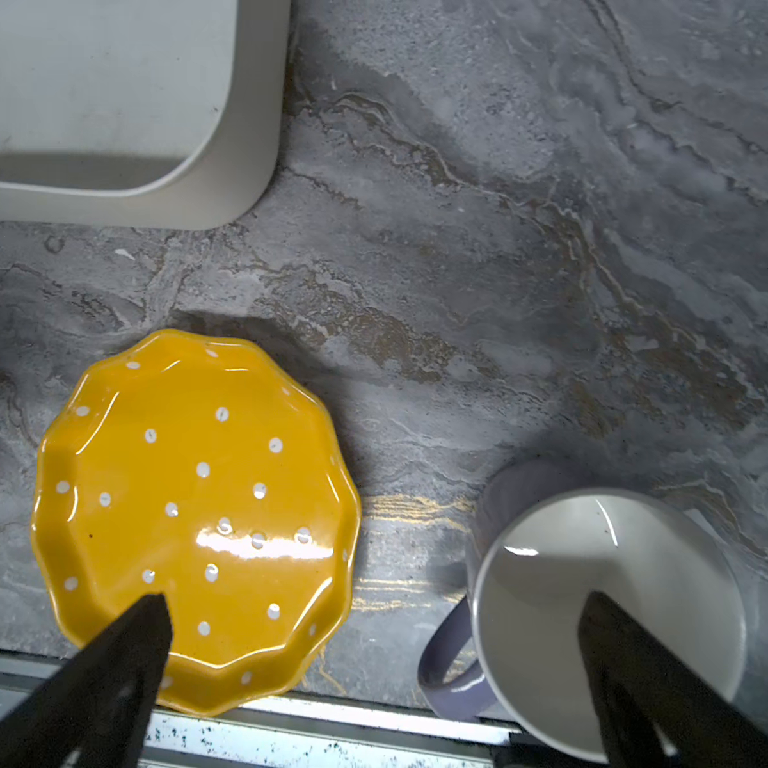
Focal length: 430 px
To center on the orange plate at [197, 494], the arm must translate left.
For the fingertips to be even with the mug at [568, 539], the arm must advance 103 mm.
Measured sideways from the fingers, the position of the mug at [568, 539] is 105 mm right.
Moving straight along its axis, the tool tip reaches the level of the orange plate at [197, 494] after 135 mm.
